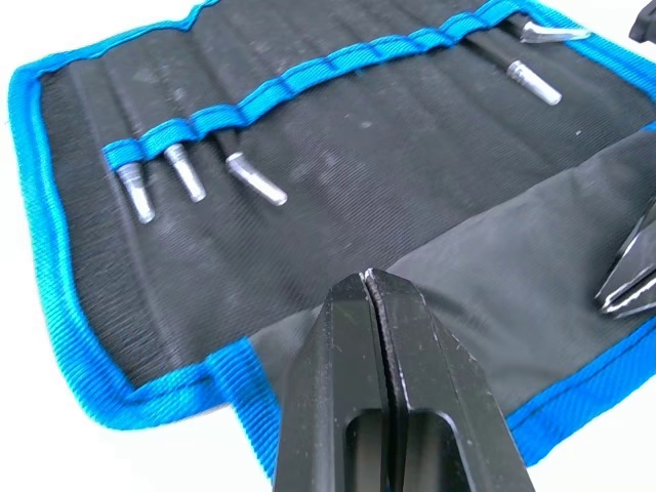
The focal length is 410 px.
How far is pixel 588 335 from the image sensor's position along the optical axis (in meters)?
0.11

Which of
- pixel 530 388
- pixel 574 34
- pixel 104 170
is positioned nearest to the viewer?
pixel 530 388

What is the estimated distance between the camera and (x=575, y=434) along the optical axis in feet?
0.30

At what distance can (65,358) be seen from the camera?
10.1 cm

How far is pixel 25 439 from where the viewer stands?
0.09 meters

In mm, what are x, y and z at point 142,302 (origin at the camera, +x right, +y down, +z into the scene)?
(-50, 15, 108)

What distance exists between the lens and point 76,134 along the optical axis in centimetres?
14.5

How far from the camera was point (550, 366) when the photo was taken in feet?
0.34

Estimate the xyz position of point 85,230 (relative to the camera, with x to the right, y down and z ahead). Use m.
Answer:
(-0.074, -0.005, 0.122)

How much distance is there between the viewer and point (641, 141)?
139mm

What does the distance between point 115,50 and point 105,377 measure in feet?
0.47

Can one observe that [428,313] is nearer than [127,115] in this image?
Yes

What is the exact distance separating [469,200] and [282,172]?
63mm

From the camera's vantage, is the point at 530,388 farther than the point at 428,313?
Yes

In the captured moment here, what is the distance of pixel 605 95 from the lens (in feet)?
0.51

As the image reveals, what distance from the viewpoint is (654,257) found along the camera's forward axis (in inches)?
4.18

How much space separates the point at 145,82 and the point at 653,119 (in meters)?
0.20

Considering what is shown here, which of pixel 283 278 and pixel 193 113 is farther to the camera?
pixel 193 113

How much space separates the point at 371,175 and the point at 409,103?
0.04m

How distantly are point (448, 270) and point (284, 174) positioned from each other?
0.205ft

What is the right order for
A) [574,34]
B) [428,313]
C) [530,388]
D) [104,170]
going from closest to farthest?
[428,313] → [530,388] → [104,170] → [574,34]

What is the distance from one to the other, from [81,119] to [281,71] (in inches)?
3.07

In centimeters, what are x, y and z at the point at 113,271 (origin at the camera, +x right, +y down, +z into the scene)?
(-6.1, 0.7, 11.3)
